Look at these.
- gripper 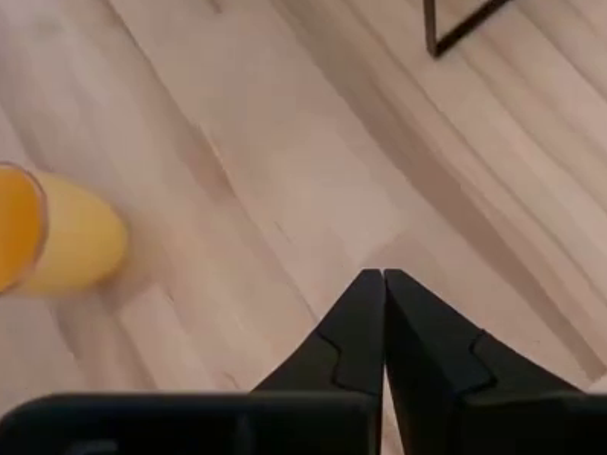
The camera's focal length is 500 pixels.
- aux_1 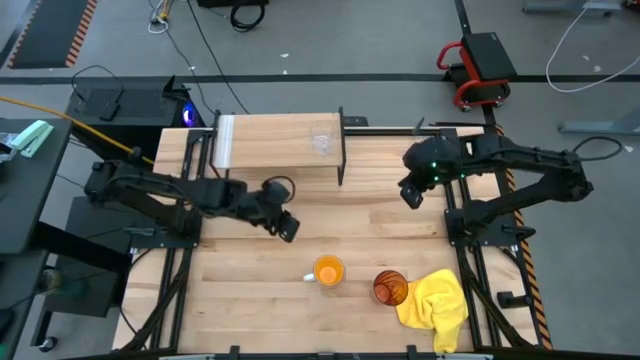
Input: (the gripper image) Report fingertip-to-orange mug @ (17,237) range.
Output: 33.8cm
